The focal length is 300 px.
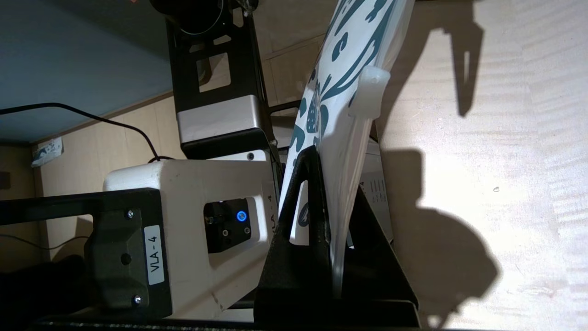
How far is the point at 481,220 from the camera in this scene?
0.265m

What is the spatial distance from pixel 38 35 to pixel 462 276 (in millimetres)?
1182

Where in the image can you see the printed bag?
(340, 82)

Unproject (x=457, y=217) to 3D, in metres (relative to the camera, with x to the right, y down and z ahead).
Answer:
(0.151, 0.050, 0.272)

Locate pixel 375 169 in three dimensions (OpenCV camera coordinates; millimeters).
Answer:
(82, 5, 300)

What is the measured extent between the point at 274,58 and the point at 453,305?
1149mm

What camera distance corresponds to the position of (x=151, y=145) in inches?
56.61

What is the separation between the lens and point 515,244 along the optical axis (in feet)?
0.837

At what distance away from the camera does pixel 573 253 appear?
0.791 feet

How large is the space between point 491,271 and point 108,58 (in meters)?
1.232

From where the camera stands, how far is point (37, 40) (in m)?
0.885

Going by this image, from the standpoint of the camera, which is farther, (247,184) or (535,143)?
(247,184)

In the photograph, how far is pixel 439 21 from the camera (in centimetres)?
28.5

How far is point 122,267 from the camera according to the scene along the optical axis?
0.672ft

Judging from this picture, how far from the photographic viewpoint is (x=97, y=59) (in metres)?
1.028

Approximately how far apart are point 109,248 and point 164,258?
0.126ft

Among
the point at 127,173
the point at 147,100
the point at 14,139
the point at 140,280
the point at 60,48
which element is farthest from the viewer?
the point at 14,139

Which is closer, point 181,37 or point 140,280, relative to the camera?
point 140,280
